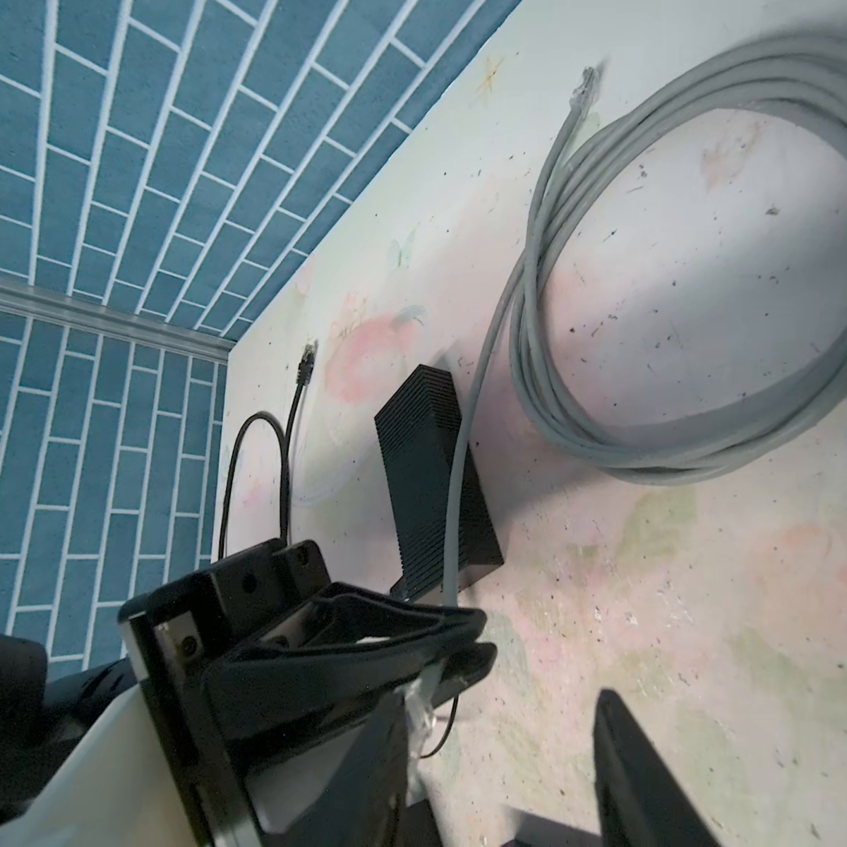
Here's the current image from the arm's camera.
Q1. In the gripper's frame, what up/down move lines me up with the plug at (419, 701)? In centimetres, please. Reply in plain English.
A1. In the gripper's frame, the vertical correction needed to align with the plug at (419, 701) is 3.2 centimetres down.

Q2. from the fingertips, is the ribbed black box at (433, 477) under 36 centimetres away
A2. yes

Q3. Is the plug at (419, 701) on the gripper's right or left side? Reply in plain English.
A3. In the photo, the plug at (419, 701) is found to the left of the gripper.

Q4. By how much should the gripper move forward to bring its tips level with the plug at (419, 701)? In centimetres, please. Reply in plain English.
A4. In the gripper's forward direction, the gap from the tips to the plug at (419, 701) measures 2.7 centimetres.

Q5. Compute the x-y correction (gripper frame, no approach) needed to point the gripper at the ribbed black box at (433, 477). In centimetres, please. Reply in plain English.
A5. In the end effector's frame, pointing the fingers straight at the ribbed black box at (433, 477) calls for a shift of 3.4 centimetres left and 7.0 centimetres down.

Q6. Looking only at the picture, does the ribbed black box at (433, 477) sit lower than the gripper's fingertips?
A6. No.

